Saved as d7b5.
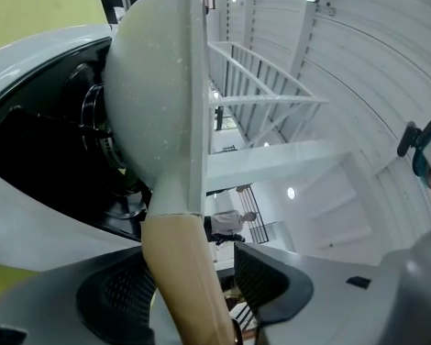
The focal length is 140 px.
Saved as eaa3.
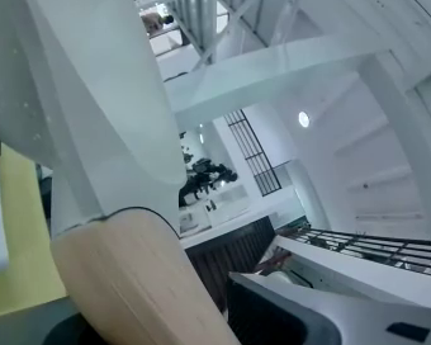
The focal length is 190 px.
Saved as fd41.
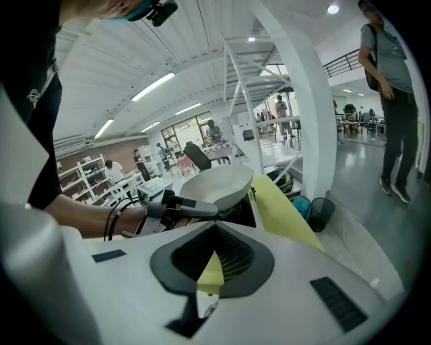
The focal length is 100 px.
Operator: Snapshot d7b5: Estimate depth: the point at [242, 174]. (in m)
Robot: Approximately 1.083m
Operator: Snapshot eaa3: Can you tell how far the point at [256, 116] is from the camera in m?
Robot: Approximately 6.792m
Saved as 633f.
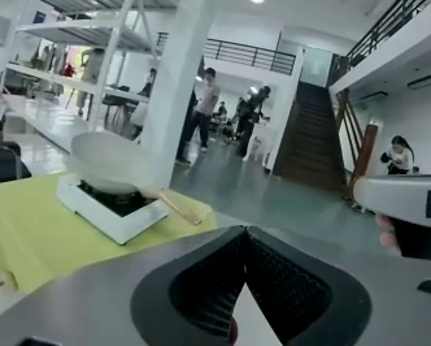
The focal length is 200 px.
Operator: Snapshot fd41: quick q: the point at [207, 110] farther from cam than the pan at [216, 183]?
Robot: Yes
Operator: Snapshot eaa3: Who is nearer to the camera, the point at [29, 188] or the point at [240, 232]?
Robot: The point at [29, 188]
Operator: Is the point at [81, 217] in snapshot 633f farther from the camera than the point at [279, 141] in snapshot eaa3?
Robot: No
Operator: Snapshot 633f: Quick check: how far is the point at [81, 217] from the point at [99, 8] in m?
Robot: Approximately 2.215m
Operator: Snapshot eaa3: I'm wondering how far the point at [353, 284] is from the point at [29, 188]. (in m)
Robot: Approximately 3.512m
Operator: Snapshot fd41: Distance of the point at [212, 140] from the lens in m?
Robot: Approximately 2.754m
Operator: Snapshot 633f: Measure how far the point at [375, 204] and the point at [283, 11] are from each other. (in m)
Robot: Approximately 7.761m
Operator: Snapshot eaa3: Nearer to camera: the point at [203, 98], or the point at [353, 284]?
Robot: The point at [203, 98]
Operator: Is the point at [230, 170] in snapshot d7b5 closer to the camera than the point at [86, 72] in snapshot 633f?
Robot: Yes
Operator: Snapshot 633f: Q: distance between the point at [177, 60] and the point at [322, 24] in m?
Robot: Approximately 6.798m
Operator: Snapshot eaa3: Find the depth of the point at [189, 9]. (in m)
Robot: Approximately 1.008m
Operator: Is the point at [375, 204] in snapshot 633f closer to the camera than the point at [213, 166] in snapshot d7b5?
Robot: Yes
